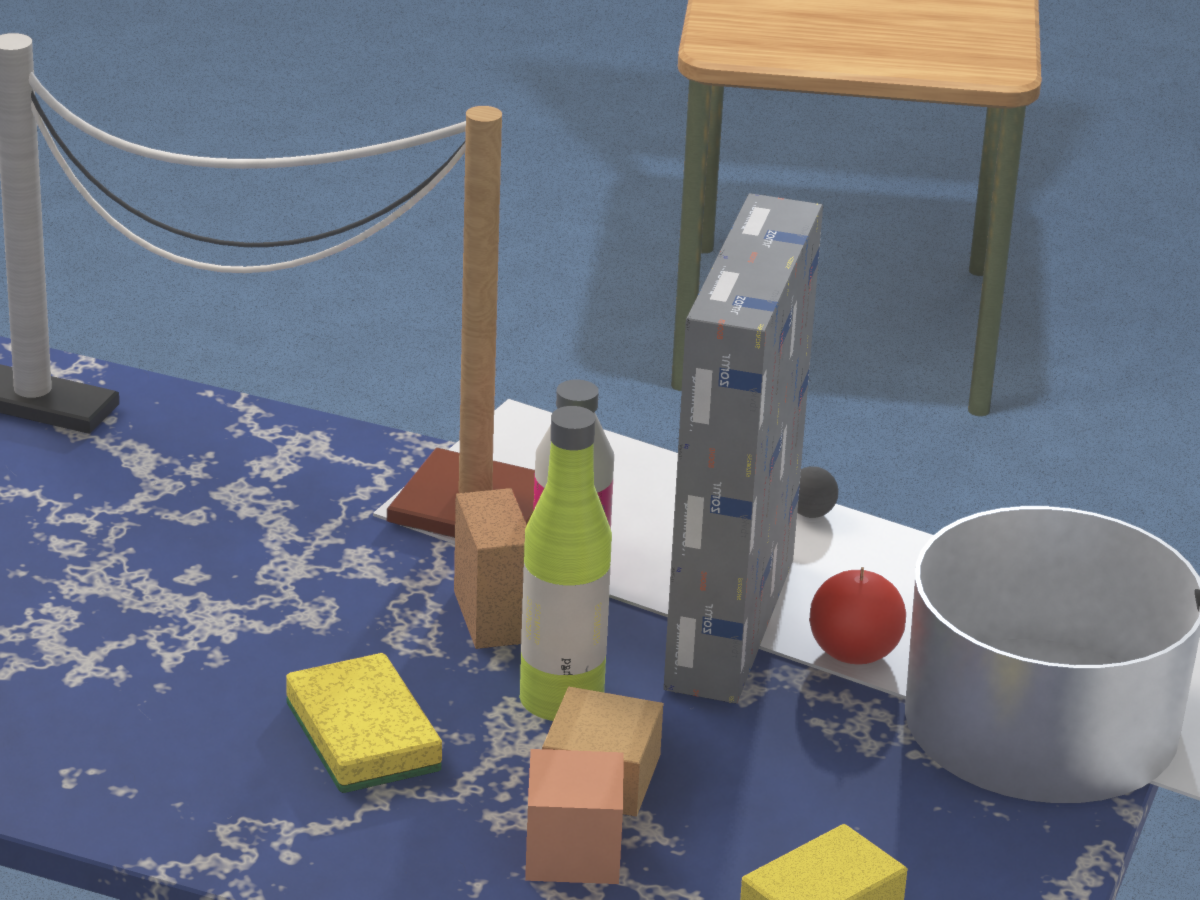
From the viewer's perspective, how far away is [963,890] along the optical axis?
2.133 m

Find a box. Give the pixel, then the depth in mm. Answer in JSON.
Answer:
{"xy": [490, 566], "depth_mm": 2311}

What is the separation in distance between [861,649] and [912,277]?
217.0 cm

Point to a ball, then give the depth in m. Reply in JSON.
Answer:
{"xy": [816, 492], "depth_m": 2.485}

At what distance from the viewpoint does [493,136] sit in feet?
7.639

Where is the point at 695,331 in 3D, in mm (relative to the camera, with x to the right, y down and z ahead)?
(63, -79, 2152)

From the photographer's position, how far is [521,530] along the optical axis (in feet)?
7.625

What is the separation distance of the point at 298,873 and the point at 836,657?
0.440 metres

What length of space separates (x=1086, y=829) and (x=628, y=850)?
31.3 centimetres

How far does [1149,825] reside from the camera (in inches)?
134.35

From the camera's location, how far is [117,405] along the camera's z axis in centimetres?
260.9

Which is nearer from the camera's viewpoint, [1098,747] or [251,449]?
[1098,747]

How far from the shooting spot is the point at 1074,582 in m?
2.344

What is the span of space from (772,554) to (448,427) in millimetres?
1736

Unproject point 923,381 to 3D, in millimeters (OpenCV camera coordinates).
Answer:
(418, -89, 4193)

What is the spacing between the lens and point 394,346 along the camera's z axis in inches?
165.99

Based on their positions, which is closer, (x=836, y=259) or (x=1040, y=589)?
(x=1040, y=589)

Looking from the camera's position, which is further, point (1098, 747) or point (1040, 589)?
point (1040, 589)

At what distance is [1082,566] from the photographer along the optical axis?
7.665 ft
